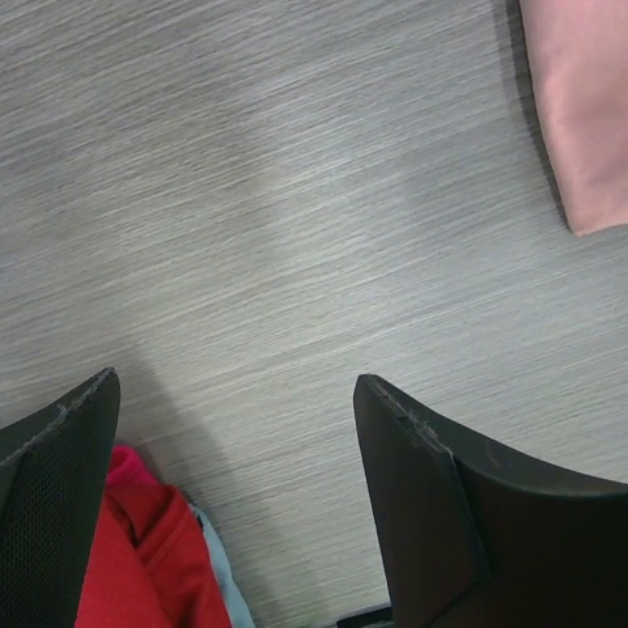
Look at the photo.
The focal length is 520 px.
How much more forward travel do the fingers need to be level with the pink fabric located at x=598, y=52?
Approximately 18.4 centimeters.
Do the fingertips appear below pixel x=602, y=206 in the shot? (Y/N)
Y.
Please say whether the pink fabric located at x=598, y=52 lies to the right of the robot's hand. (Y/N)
Y.
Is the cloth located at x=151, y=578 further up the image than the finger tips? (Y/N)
N.
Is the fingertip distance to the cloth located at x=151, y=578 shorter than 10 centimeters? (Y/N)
N.
